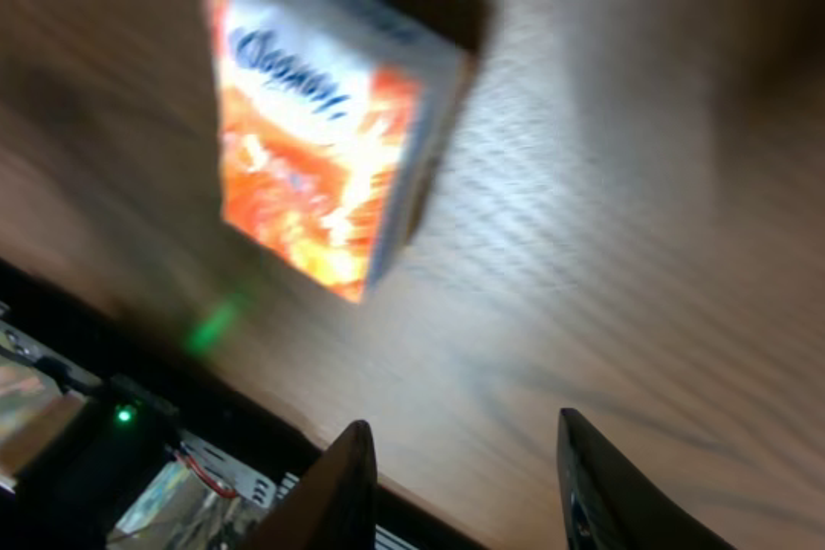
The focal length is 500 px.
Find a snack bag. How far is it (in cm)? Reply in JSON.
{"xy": [338, 77], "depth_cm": 10.2}
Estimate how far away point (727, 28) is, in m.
0.093
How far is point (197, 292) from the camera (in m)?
0.244
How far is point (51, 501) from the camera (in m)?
0.273
